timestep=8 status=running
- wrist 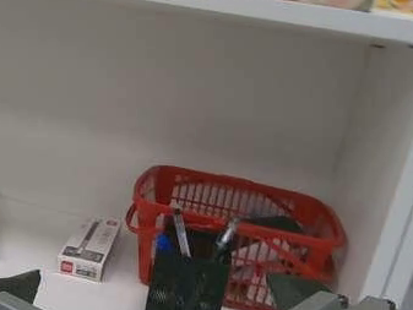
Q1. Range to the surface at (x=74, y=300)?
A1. 52.1 centimetres

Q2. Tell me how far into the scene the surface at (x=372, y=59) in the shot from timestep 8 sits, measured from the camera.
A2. 64.2 centimetres

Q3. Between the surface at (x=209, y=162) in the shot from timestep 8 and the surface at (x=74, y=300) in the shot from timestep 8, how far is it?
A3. 29.0 centimetres

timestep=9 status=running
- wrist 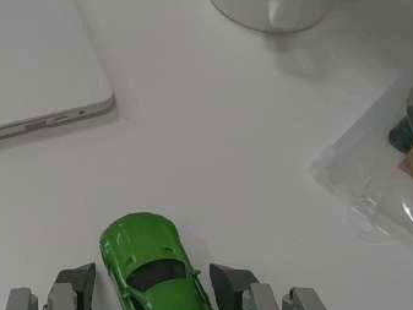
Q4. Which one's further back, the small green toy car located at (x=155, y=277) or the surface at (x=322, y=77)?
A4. the surface at (x=322, y=77)

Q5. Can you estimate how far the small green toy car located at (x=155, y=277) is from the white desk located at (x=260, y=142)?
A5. 11.8 centimetres

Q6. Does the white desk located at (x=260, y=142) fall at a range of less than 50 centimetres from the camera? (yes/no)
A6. yes

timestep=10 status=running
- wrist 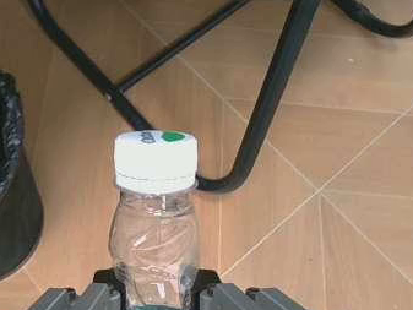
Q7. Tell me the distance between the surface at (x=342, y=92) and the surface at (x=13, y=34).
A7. 60.8 centimetres

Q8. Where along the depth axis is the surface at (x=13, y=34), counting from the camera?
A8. 86.3 centimetres

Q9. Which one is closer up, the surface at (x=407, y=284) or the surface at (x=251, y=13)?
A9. the surface at (x=407, y=284)

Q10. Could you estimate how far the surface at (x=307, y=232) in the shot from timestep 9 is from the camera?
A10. 26.4 centimetres

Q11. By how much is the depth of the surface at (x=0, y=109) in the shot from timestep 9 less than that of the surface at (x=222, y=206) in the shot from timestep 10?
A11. 50.6 centimetres

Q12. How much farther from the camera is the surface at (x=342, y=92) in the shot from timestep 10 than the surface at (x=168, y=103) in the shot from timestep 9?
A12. 59.5 centimetres

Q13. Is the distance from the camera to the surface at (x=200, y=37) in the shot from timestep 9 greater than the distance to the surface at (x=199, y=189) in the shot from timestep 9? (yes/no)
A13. yes

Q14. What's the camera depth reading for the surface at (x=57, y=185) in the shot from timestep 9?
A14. 24.9 centimetres

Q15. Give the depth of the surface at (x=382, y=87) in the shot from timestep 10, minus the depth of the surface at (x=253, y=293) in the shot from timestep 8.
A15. 32.9 centimetres

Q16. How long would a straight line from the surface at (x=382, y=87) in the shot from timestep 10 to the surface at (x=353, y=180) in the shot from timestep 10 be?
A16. 20.1 centimetres

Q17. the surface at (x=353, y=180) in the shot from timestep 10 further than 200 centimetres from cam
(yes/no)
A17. no

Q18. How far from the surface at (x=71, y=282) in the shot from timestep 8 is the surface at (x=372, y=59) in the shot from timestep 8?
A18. 46.5 centimetres

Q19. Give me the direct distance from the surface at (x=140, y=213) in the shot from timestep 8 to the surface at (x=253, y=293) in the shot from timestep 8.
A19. 16.4 centimetres

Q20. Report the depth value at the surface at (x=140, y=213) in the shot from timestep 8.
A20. 56.0 centimetres

